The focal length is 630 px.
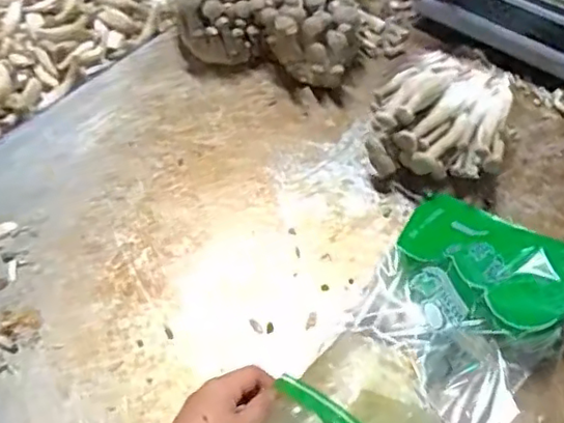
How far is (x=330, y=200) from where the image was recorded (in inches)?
27.29

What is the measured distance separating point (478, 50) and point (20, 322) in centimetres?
61.4

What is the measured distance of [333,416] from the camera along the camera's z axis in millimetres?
470

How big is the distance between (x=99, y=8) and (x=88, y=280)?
1.649ft

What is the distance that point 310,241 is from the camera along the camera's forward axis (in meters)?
0.667

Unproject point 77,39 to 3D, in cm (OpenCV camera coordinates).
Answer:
(-30.0, -25.4, 94.2)

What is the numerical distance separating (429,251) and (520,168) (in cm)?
18.8

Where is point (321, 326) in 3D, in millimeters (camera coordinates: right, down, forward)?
(39, 109, 609)

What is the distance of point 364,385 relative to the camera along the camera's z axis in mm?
486

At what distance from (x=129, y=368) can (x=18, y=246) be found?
19.0cm

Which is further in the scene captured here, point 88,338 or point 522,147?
point 522,147

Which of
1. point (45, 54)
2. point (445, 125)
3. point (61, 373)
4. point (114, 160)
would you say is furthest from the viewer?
point (45, 54)

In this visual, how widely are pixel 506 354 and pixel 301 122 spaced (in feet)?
1.181

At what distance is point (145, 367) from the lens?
599 mm

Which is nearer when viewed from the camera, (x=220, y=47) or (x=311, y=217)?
(x=311, y=217)

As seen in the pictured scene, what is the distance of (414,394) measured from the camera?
0.501 meters

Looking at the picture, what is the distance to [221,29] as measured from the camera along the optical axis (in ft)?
2.487

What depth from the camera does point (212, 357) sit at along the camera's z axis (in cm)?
59.9

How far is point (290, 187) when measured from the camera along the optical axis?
70.5 cm

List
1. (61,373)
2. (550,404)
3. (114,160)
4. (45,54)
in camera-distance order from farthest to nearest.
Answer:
(45,54)
(114,160)
(61,373)
(550,404)

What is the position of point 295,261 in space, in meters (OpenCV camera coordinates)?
(0.015, 0.052, 0.656)

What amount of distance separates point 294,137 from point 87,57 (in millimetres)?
361

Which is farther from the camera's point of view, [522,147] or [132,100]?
[132,100]
